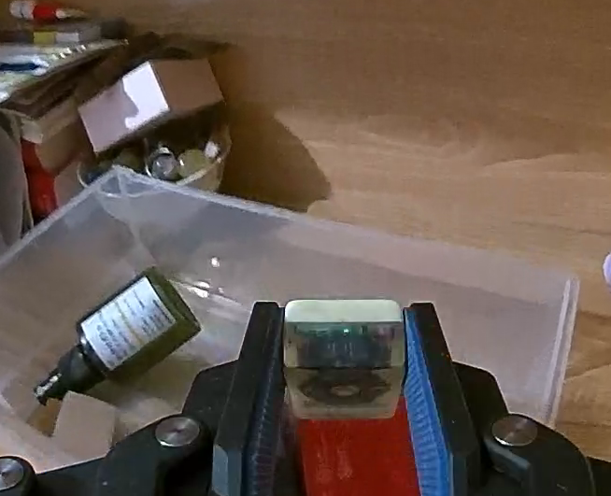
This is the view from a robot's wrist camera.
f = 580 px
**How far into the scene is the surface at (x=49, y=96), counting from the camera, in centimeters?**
34.3

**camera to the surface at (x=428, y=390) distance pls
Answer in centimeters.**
9.1

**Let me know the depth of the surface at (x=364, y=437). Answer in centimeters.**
23.2

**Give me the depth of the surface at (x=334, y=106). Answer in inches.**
14.8

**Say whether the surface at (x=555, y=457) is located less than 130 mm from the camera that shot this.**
Yes

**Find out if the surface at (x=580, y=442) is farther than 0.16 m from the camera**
Yes

